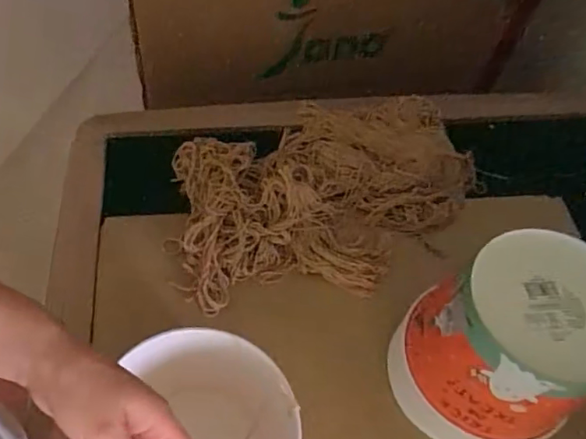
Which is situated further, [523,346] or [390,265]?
[390,265]

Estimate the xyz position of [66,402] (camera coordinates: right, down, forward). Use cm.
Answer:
(-13.4, 10.9, 30.7)

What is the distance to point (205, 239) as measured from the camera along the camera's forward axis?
0.60 metres

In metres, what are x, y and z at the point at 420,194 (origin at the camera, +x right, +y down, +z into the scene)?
(0.156, -0.031, 0.687)

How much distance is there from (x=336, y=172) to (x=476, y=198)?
0.601ft

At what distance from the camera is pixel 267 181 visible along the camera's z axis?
0.62 m

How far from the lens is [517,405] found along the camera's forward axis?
1.464ft

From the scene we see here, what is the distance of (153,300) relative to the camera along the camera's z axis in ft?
1.99

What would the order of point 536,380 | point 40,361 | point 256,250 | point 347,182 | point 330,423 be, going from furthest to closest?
1. point 347,182
2. point 256,250
3. point 330,423
4. point 536,380
5. point 40,361

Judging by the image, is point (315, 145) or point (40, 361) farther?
point (315, 145)

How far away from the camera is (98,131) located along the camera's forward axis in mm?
722

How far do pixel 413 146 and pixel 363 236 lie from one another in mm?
144

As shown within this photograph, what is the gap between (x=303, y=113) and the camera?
2.466ft

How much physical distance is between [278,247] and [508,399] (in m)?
0.28

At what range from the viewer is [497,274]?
17.92 inches

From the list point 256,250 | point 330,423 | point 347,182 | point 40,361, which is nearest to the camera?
point 40,361

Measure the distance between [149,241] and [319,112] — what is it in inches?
11.69

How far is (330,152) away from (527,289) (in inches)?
13.13

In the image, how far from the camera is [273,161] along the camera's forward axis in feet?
2.26

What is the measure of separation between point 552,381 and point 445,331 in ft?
0.27

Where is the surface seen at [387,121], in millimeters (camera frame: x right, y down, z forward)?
(124, -131, 730)

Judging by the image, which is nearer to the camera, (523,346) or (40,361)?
(40,361)

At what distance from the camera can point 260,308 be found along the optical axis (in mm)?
607
